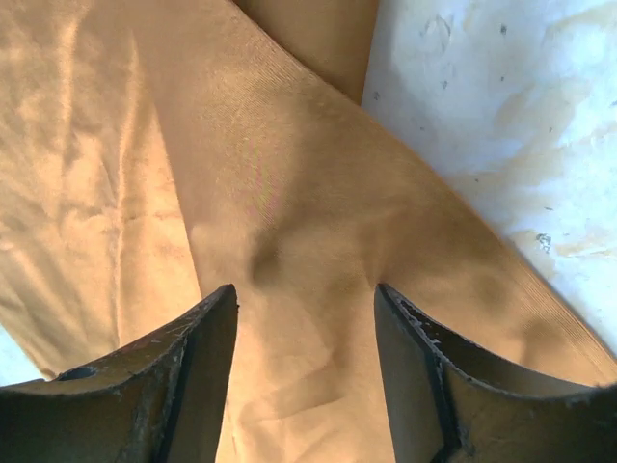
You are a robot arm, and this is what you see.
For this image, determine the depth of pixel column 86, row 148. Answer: Roughly 19.3 cm
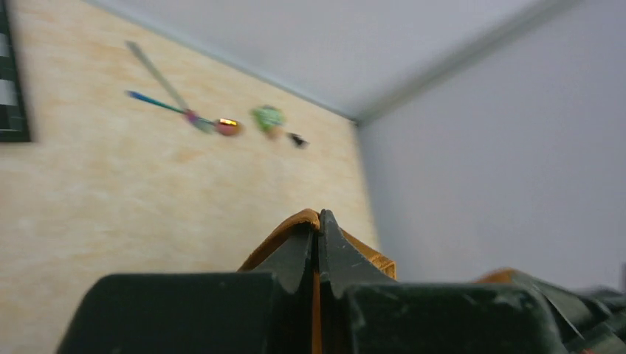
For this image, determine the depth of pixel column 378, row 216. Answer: Roughly 92.3 cm
